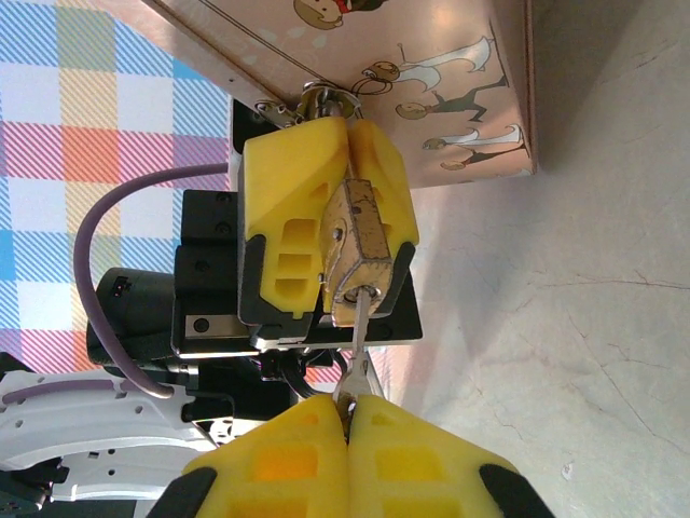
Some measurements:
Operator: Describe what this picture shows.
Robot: Yellow gripper fingers at the bottom hold a key in a worn brass padlock, which is held by another yellow gripper beside a pink box with cartoon figures.
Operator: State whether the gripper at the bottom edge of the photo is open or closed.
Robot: It is closed on a key.
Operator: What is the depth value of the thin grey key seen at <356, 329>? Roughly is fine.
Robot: In camera coordinates, the thin grey key seen at <356, 329> has a depth of 10 centimetres.
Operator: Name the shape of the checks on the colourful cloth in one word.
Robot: Square
